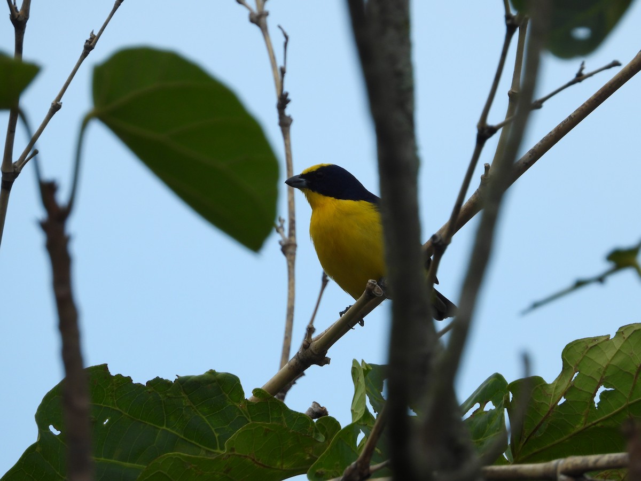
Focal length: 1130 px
Query: gripper aperture needed for the branch at column 481, row 140?
Result: 0.5 centimeters
Query: Tell me the distance from the viewpoint to the branch at column 481, row 140.
Result: 51.8 centimeters
Query: Whats the length of the green leaf at column 191, row 138
Result: 10.6 centimeters
